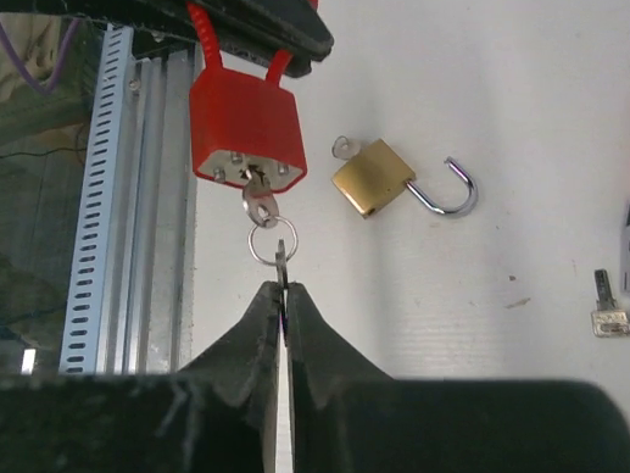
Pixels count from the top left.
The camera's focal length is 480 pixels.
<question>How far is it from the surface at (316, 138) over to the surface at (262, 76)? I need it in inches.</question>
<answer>about 2.9 in</answer>
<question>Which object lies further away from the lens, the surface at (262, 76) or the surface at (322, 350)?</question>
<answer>the surface at (262, 76)</answer>
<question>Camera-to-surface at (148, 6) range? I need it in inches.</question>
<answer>about 6.1 in</answer>
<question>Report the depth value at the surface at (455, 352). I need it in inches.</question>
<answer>about 12.0 in</answer>
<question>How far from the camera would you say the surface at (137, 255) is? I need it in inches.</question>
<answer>about 15.9 in</answer>
